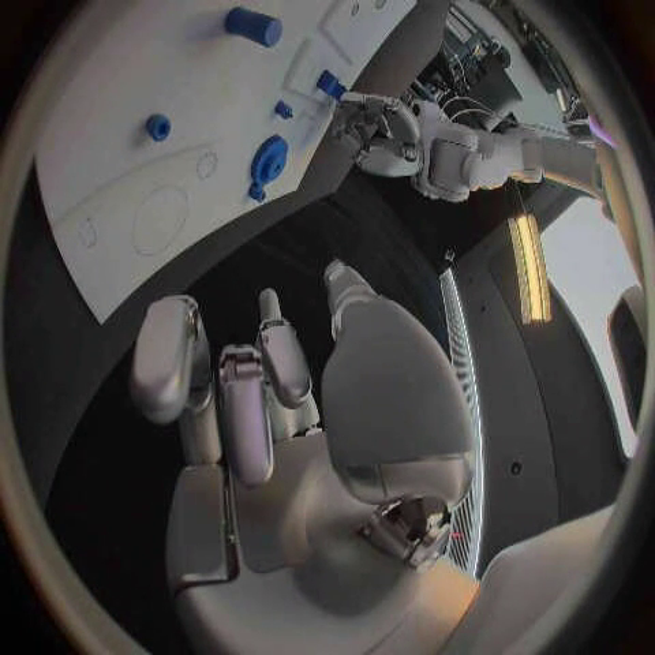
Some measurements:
> What distance separates the blue gear located at x=269, y=160 from the camera?
A: 66.8 cm B: 29.3 cm C: 19.4 cm D: 44.3 cm
C: 19.4 cm
> Quick one: depth of the point at x=255, y=194?
A: 11.9 cm B: 22.6 cm
B: 22.6 cm
> Find the distance between the point at x=197, y=249 and the camera.
A: 12.6 cm B: 38.8 cm C: 22.1 cm
C: 22.1 cm
> What's the distance from my viewpoint to the point at x=161, y=283?
A: 32.3 cm B: 18.4 cm
B: 18.4 cm
